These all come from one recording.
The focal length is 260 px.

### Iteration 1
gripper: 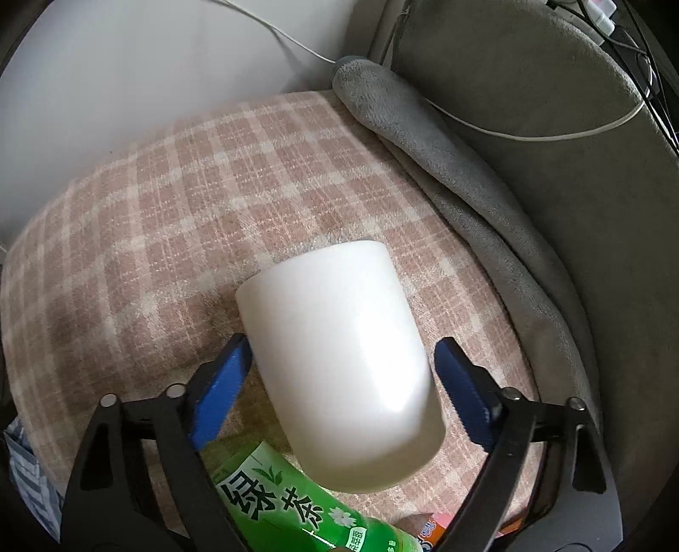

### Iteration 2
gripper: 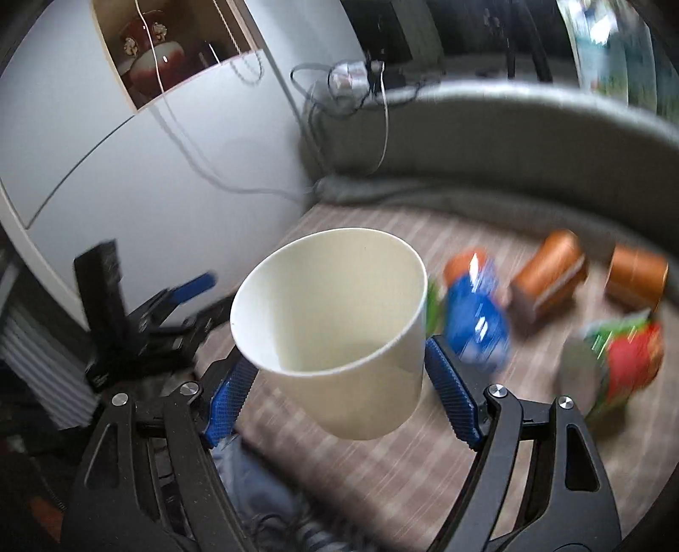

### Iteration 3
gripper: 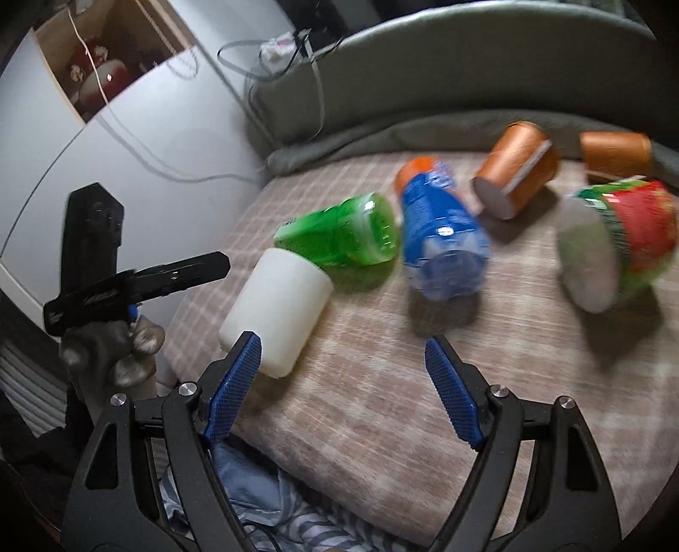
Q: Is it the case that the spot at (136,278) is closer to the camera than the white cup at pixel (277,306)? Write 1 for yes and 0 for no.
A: 1
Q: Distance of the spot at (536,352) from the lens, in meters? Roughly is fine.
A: I'd estimate 0.14 meters.
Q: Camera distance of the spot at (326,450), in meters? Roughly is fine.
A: That's 0.16 meters.
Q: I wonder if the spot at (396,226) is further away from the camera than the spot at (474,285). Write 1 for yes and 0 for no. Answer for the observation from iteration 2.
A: 1
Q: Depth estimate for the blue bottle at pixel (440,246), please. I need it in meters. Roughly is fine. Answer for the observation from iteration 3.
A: About 0.16 meters from the camera.
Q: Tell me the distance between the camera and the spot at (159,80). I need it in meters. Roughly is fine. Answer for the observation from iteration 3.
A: It's 0.33 meters away.
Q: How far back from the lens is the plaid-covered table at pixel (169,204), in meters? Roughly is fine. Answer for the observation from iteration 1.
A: Looks like 0.15 meters.
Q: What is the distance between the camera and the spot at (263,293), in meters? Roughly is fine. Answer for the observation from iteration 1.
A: Depth: 0.09 meters.
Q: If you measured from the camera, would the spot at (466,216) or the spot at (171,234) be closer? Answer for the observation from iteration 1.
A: It looks like the spot at (171,234) is nearer.
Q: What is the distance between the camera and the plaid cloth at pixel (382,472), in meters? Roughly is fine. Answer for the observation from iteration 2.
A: About 0.18 meters from the camera.
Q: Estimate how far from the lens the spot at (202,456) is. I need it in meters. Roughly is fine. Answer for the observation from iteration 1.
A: Close to 0.10 meters.
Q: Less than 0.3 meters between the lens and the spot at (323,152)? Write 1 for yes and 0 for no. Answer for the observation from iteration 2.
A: 0
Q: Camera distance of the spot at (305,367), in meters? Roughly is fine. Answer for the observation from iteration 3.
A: Its depth is about 0.22 meters.
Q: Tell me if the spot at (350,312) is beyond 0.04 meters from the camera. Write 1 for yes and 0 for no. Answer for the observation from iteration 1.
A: 1
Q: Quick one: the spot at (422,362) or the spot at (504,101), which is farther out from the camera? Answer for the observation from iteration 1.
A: The spot at (504,101) is further.
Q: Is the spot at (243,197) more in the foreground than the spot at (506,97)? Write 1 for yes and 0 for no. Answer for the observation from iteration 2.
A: 0
